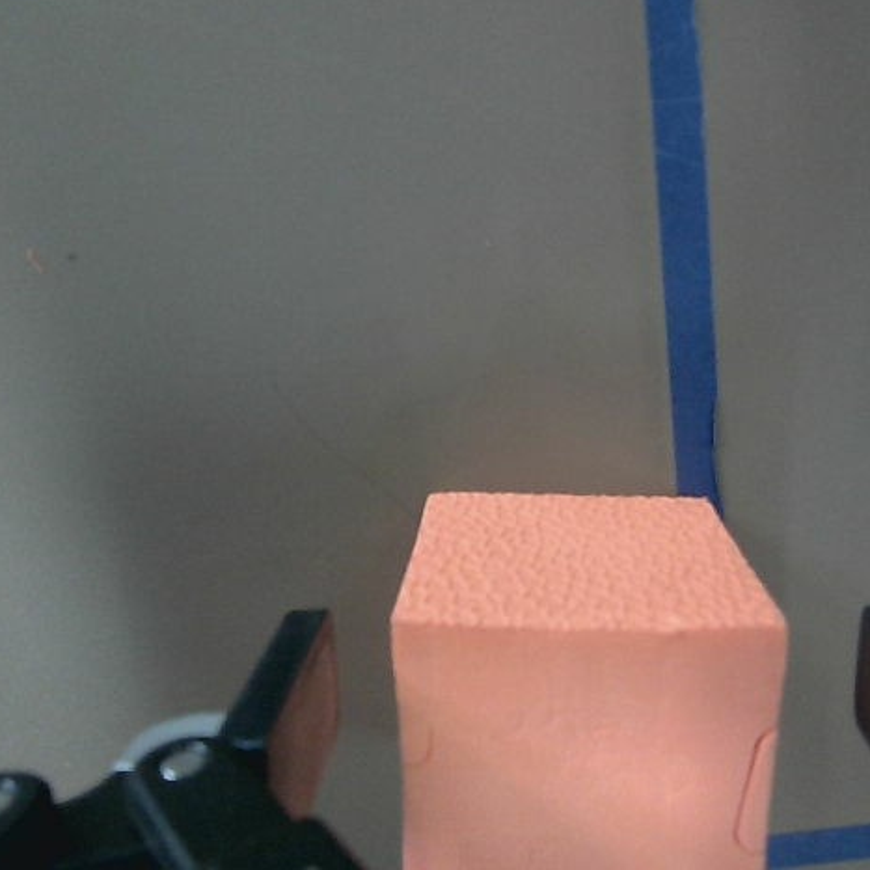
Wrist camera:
What's the fingertip-to-target distance if the target is the orange block at [587, 645]?
about 3.1cm
